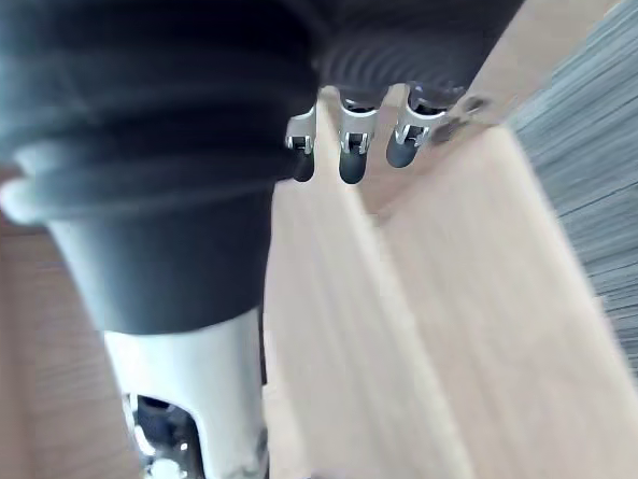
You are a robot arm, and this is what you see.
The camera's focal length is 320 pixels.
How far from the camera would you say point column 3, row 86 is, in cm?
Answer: 4.5
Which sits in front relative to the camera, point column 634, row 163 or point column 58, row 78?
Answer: point column 58, row 78
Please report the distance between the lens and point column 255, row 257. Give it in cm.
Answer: 6.7
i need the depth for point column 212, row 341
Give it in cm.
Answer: 6.3
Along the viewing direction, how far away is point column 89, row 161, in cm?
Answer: 5.0
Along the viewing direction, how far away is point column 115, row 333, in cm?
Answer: 5.8
